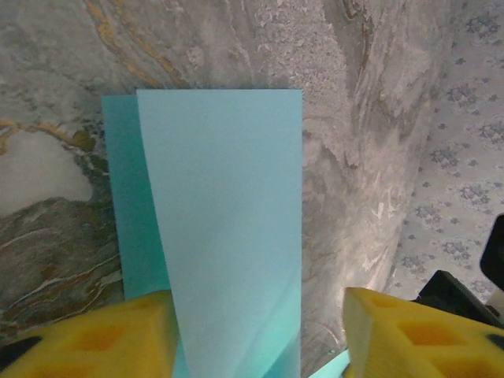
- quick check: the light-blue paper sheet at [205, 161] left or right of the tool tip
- left
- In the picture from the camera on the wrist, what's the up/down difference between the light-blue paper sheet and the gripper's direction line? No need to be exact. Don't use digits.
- up: thirty-nine millimetres
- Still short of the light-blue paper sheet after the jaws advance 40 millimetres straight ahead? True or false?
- false
